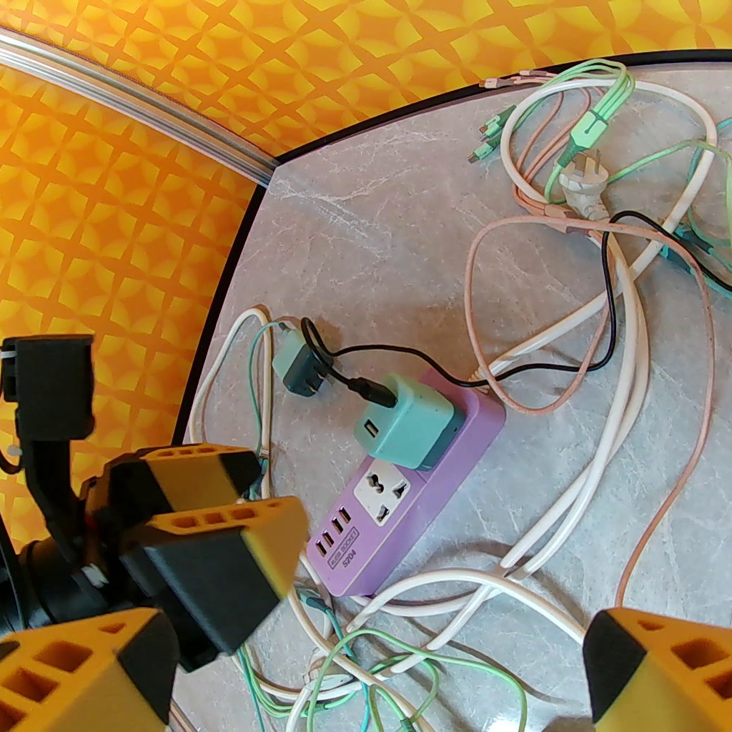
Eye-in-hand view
Question: Work out the camera-relative left/right, up/down and forward/back move that takes the plug @ x=302, y=372 to the spot where the purple power strip @ x=362, y=555 is.
Answer: 49 mm right / 116 mm down / 98 mm back

Question: Does steering the gripper right carry it toward the teal adapter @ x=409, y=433?
Answer: yep

Question: in the photo, does the teal adapter have to go down or up to get to the purple power strip?
Answer: down

